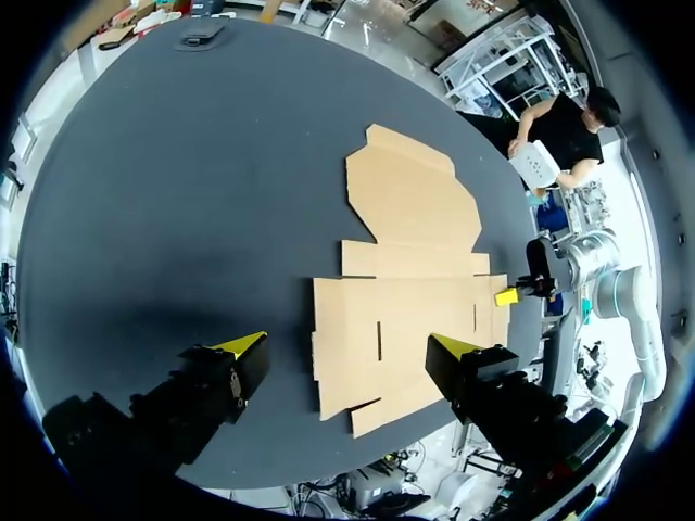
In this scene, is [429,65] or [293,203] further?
[429,65]

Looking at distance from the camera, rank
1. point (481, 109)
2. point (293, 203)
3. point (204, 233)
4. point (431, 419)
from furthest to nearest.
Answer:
1. point (481, 109)
2. point (431, 419)
3. point (293, 203)
4. point (204, 233)

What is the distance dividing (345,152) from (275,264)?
159 mm

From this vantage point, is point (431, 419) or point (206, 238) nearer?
point (206, 238)

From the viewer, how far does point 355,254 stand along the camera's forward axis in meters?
0.236

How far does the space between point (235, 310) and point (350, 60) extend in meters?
0.445

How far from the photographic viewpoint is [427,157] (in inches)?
13.31

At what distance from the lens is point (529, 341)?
473 millimetres

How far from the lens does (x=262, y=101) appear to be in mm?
215

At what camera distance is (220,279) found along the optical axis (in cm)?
17.0

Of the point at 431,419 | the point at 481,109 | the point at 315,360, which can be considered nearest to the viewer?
the point at 315,360

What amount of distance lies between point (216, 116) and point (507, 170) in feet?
2.545

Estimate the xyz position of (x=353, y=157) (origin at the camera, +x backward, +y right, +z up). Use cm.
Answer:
(-26.0, 0.5, 11.8)

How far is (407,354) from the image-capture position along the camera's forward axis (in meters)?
0.247

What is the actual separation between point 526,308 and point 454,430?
1541 mm

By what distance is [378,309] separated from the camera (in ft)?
0.779

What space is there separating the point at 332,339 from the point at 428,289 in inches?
5.63

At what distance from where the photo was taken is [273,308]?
0.615ft

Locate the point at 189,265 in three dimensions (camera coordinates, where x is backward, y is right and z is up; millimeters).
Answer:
(-158, -133, -8)

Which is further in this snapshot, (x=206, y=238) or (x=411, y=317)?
(x=411, y=317)

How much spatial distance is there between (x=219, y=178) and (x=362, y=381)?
0.803 ft

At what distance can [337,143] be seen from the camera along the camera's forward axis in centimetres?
25.5

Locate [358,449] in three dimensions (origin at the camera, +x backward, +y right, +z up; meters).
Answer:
(-0.195, 0.011, -0.226)
